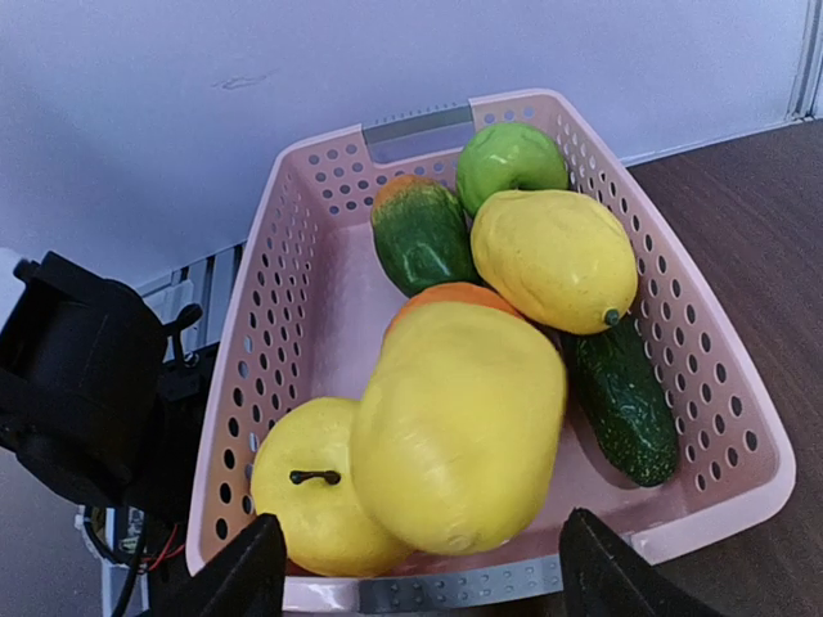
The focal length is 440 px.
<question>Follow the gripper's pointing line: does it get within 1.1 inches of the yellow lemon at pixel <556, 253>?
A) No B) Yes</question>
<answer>A</answer>
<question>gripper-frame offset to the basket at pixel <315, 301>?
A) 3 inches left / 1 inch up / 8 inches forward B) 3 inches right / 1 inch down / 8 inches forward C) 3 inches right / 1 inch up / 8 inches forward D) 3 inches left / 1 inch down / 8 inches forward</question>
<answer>D</answer>
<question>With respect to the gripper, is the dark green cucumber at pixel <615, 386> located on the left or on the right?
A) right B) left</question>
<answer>A</answer>
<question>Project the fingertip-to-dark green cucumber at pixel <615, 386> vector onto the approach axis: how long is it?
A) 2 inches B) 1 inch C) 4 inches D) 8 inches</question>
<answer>C</answer>
